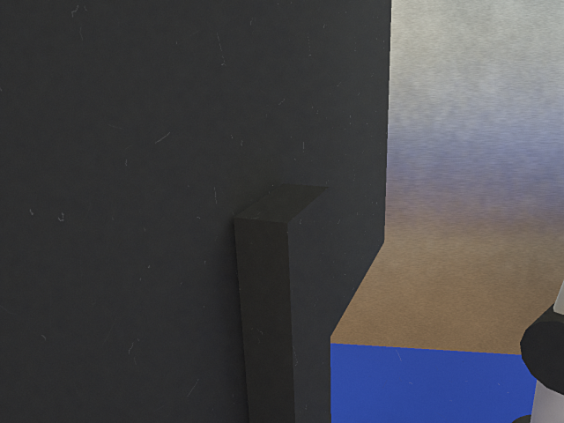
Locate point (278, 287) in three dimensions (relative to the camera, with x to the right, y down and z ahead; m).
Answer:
(-0.001, 0.033, 0.210)

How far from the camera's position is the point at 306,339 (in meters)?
0.234

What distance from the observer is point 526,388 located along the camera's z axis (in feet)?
1.659

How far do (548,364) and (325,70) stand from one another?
0.262 metres

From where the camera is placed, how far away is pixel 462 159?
84.0cm

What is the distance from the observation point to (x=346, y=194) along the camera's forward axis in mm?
379

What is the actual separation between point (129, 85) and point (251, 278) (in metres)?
0.103

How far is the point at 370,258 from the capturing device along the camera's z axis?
484 mm

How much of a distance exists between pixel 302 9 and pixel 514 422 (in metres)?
0.380

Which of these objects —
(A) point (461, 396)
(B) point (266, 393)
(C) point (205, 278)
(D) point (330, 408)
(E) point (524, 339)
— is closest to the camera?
(C) point (205, 278)

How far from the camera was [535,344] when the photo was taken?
1.158 ft

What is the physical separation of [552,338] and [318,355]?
19.3cm

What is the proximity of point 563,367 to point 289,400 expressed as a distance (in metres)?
0.227

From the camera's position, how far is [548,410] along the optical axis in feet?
1.208

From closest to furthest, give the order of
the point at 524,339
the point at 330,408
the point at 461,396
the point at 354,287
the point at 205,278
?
the point at 205,278
the point at 330,408
the point at 524,339
the point at 354,287
the point at 461,396

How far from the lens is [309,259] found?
228 millimetres

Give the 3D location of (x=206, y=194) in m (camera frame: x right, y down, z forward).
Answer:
(-0.029, -0.007, 0.189)

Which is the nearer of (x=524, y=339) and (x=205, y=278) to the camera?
(x=205, y=278)

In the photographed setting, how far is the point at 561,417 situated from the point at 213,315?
1.006ft

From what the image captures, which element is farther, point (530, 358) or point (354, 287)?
point (354, 287)

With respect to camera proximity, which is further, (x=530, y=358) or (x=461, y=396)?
(x=461, y=396)

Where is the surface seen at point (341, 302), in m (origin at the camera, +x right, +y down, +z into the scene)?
(0.048, 0.074, 0.395)

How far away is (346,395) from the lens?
19.95 inches
